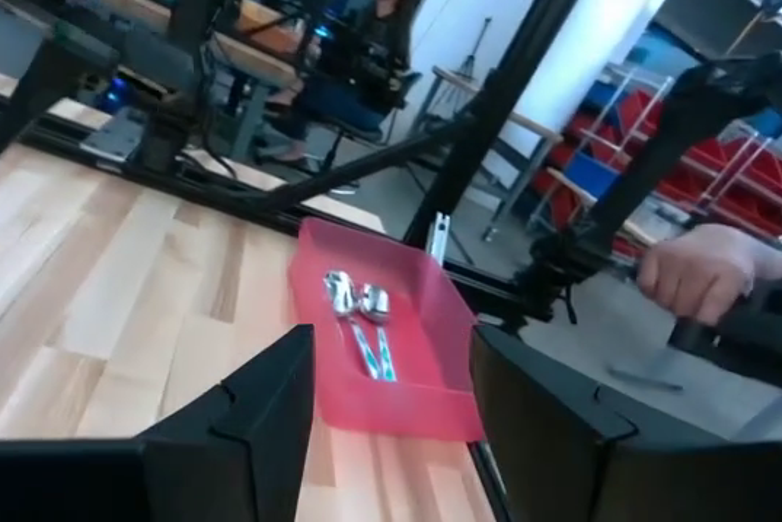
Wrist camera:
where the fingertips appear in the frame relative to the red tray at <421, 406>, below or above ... above
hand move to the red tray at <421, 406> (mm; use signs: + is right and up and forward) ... 48, -188, 231
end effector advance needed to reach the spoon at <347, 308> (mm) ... 380
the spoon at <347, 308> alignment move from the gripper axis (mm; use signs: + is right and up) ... -15, -169
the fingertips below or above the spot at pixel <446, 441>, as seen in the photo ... above
